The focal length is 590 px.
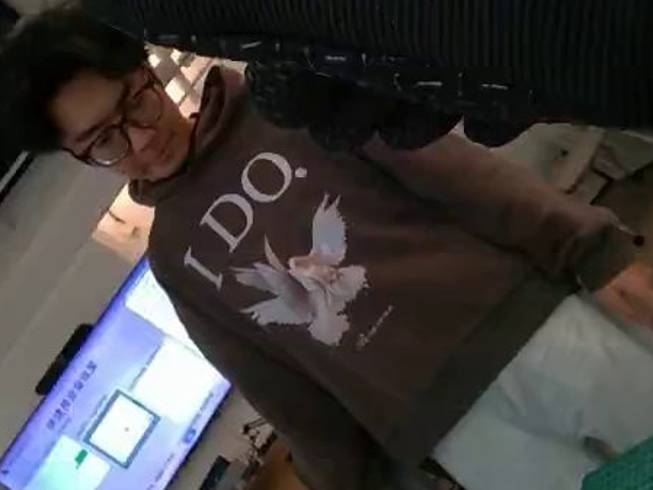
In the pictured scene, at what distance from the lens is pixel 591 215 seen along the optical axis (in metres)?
0.615

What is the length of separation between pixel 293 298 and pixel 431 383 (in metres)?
0.177

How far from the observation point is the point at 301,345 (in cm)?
67.9

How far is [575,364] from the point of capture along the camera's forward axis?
636 millimetres

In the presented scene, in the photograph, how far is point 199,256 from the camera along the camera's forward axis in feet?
2.266

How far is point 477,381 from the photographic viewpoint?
25.20 inches

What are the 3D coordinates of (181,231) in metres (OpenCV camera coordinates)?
(-0.172, -0.016, 0.700)

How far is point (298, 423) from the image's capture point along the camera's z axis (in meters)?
0.728

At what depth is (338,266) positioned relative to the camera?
64.9cm

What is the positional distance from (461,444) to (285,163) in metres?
0.378

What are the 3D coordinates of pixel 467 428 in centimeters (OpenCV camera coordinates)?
(15.9, 20.6, 67.0)

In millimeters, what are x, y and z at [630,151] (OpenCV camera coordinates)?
(1702, -521, 3195)

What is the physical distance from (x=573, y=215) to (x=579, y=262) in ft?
0.162

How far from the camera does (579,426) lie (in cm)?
65.4

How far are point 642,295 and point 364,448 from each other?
0.370 m

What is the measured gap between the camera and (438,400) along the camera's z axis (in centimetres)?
65.0

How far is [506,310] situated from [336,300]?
7.24 inches

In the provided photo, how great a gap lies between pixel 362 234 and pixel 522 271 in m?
0.177
